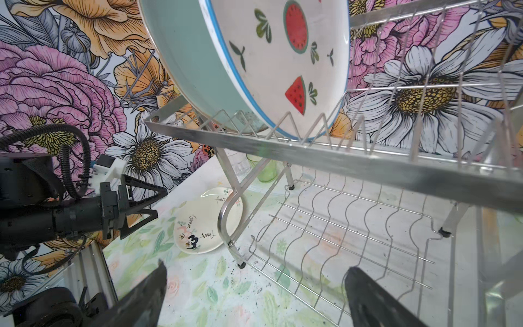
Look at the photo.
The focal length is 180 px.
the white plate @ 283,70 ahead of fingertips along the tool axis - 117 mm
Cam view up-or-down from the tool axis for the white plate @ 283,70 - Up
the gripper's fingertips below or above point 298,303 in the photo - Above
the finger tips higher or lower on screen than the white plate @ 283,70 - Lower
